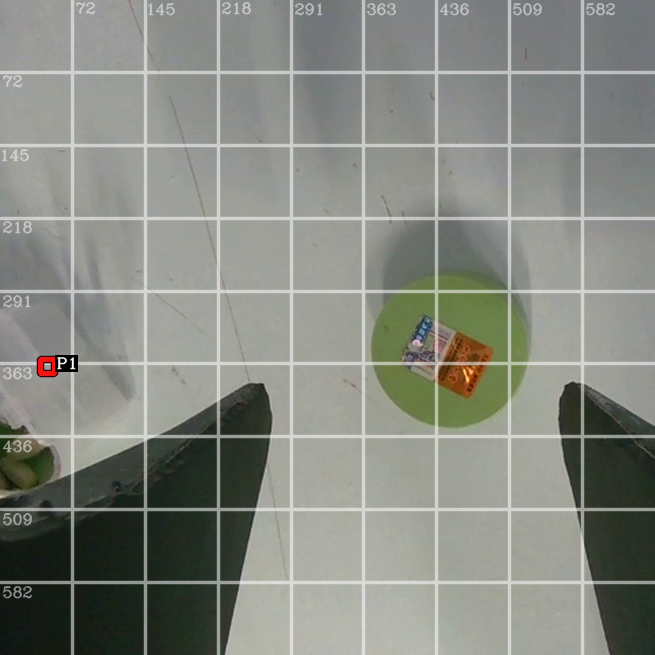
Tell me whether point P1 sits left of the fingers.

Yep

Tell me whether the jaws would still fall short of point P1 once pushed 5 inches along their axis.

Nope

